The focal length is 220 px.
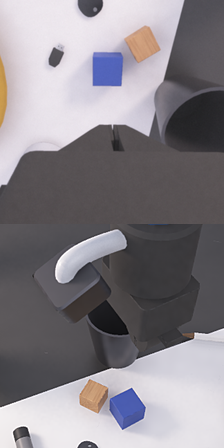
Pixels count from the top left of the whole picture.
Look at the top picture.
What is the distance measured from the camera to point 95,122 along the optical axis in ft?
0.949

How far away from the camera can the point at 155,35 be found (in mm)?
248

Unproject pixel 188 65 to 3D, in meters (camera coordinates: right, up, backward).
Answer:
(0.088, 0.055, -0.266)

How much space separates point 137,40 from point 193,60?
0.079 meters

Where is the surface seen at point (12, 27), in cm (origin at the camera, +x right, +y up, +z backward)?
(-11.0, 9.3, -23.6)

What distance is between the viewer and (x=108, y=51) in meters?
0.253

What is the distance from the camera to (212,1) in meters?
0.239

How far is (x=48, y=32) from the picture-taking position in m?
0.241

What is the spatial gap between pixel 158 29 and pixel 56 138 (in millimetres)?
185

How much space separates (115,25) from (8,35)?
0.120 m

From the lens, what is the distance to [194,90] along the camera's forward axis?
0.189 m

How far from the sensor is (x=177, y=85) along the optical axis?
0.223 metres

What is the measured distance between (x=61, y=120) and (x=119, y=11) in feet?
0.482

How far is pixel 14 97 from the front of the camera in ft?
0.885

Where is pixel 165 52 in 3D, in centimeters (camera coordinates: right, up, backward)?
(6.0, 6.7, -25.7)

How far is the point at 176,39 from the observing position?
253mm
